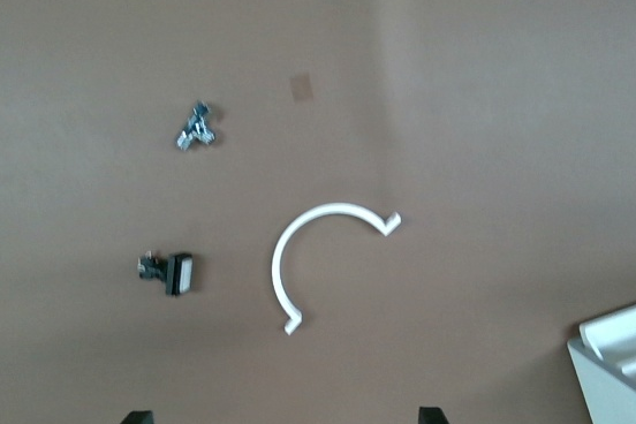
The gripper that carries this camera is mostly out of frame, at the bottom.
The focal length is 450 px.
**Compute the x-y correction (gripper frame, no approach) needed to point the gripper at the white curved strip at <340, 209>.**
Right: 38 millimetres, up: 77 millimetres

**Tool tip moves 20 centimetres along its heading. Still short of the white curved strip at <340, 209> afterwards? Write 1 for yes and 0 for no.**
1

